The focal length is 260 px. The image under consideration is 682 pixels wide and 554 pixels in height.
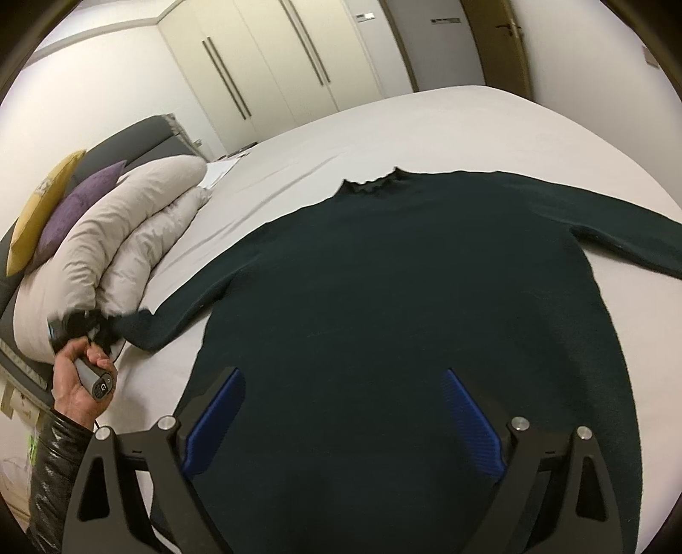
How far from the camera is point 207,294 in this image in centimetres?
36.1

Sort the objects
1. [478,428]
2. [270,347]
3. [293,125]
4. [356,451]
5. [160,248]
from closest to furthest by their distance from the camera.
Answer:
[478,428] < [356,451] < [270,347] < [160,248] < [293,125]

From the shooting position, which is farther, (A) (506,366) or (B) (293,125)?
(B) (293,125)

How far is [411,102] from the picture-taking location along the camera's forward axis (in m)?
0.824

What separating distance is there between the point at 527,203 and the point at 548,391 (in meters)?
0.222

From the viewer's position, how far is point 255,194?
2.100 feet

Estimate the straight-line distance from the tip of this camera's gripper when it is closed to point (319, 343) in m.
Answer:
0.109

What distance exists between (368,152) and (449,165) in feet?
0.743

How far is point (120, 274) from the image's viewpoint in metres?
0.486

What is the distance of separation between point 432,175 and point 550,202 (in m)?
0.190

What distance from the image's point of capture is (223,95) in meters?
1.677

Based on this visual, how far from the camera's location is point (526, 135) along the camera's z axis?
0.375 m

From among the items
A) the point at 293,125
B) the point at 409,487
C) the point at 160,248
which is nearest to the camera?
the point at 409,487

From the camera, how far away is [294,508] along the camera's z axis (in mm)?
140

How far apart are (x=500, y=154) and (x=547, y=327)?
1.199 feet

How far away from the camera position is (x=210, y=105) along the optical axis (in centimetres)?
174.1

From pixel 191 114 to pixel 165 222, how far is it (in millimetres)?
1889

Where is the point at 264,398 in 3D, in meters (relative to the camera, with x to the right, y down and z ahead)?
(-0.069, 0.096, 0.217)

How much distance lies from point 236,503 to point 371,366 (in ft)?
0.548

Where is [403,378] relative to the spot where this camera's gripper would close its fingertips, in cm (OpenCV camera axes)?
(4.6, 2.7, 5.4)

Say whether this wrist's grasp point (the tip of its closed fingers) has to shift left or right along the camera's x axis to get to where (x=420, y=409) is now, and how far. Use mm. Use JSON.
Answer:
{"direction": "right", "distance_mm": 54}

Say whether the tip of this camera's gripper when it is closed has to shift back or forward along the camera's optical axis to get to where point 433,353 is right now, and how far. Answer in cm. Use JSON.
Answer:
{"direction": "forward", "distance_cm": 5.7}

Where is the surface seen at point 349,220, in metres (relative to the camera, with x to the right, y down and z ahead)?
(0.012, -0.100, 0.353)

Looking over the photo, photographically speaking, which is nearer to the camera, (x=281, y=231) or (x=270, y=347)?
(x=270, y=347)

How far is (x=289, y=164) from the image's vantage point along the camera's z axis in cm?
72.3

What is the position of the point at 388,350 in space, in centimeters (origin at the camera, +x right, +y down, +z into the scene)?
(3.8, 4.6, 20.3)

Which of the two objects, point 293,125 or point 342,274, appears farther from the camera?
point 293,125
